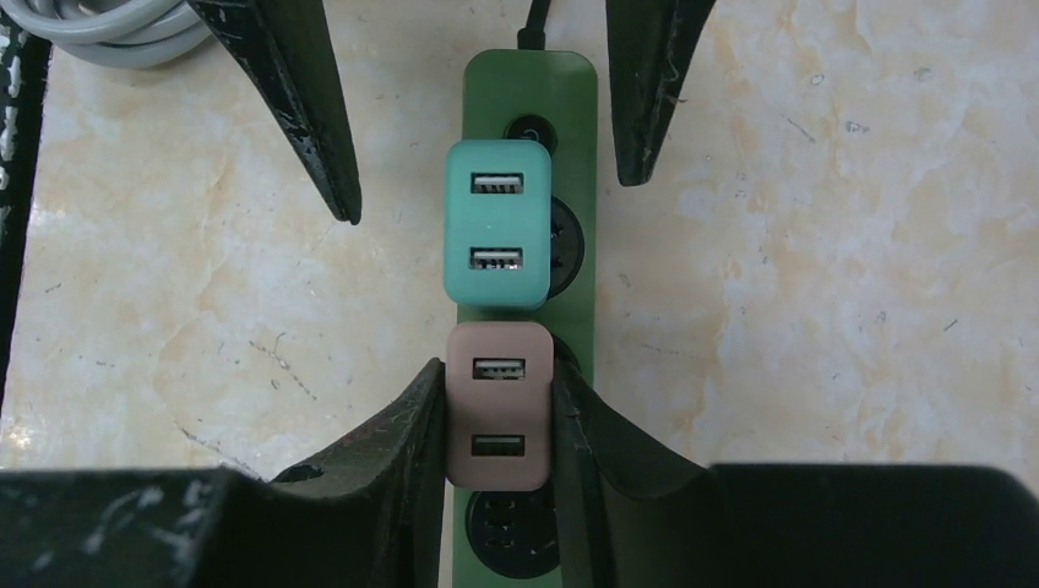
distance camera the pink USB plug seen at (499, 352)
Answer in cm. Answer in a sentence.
The pink USB plug seen at (499, 352) sits 12.4 cm from the camera.
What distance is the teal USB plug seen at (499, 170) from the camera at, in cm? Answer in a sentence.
In camera coordinates, the teal USB plug seen at (499, 170) has a depth of 12.5 cm.
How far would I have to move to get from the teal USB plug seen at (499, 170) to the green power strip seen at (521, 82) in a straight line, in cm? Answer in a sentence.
The distance of the teal USB plug seen at (499, 170) from the green power strip seen at (521, 82) is about 6.5 cm.
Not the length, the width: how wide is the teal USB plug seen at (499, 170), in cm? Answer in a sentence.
The estimated width of the teal USB plug seen at (499, 170) is 2.4 cm.
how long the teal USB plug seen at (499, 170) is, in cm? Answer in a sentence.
The estimated length of the teal USB plug seen at (499, 170) is 3.9 cm.
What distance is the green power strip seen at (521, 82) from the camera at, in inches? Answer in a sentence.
The z-distance from the camera to the green power strip seen at (521, 82) is 6.9 in.
